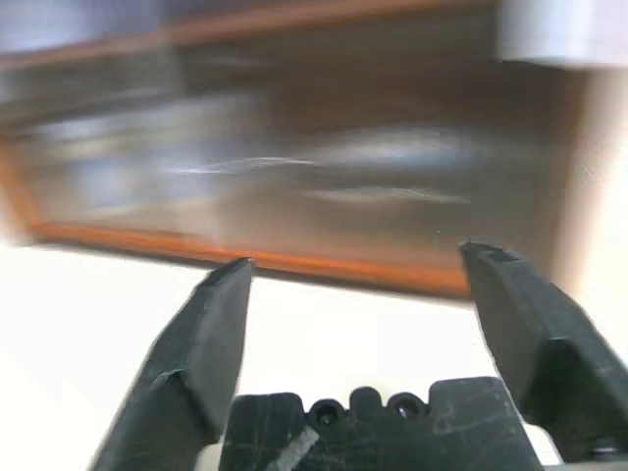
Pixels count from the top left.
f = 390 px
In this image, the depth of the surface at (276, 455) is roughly 6.0 centimetres.
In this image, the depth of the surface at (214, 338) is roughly 7.5 centimetres.
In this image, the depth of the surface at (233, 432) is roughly 6.3 centimetres.
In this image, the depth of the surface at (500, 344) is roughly 8.0 centimetres.
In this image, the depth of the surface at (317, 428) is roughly 6.4 centimetres.
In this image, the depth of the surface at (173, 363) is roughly 6.5 centimetres.
